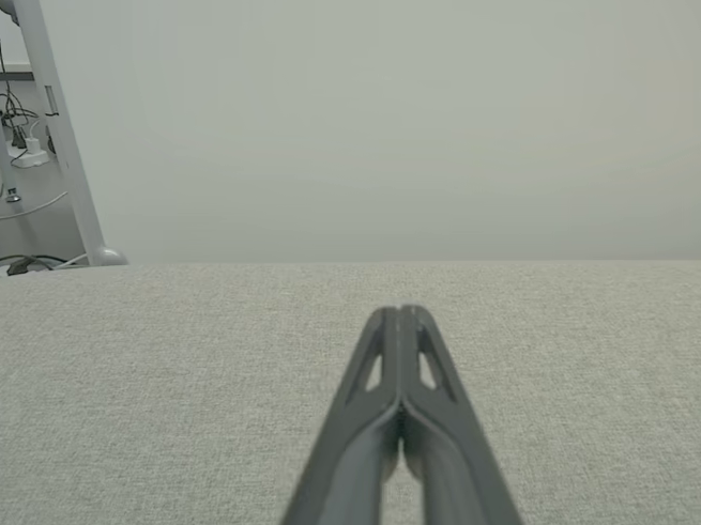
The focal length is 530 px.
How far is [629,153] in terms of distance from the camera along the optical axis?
0.63 metres

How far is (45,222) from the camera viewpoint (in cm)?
138.3

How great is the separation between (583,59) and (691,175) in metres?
0.22

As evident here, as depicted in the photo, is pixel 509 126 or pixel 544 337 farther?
pixel 509 126

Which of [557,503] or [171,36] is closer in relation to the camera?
[557,503]

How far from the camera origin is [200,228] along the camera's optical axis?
704 millimetres

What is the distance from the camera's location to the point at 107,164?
0.66m

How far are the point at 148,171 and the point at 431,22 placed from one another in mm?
380

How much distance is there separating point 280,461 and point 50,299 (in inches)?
10.10

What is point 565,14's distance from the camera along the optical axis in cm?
55.4

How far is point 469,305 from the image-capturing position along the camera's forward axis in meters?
0.38

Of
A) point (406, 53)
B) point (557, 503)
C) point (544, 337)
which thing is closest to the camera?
point (557, 503)

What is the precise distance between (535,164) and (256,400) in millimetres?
488

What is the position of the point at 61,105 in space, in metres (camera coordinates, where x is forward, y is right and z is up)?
(0.625, -0.335, 0.183)

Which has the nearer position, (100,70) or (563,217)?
(100,70)

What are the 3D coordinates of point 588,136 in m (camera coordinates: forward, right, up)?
(0.620, 0.286, 0.153)

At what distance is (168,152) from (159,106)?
2.17 inches

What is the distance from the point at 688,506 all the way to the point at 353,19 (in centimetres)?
52.7

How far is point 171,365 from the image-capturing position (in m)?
0.33

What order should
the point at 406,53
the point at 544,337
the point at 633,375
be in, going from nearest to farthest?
the point at 633,375, the point at 544,337, the point at 406,53

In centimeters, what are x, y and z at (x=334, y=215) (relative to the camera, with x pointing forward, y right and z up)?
(68.7, -2.1, 6.2)

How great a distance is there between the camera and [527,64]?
22.92 inches

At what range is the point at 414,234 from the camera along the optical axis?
27.48 inches
